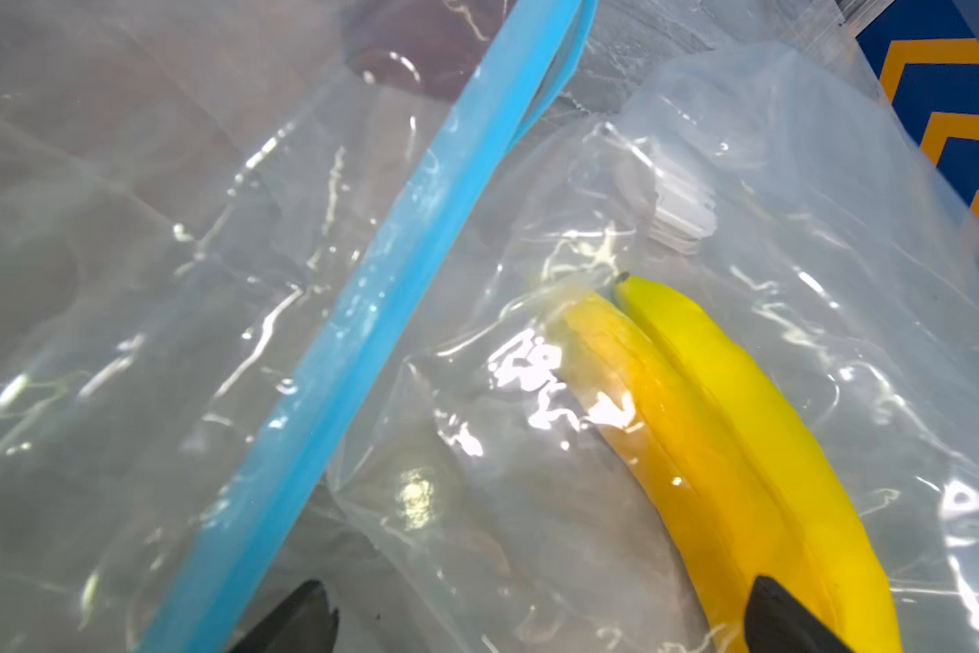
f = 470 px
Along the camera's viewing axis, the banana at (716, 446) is 16 cm out.
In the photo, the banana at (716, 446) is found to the right of the gripper.
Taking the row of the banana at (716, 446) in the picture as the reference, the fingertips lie below it.
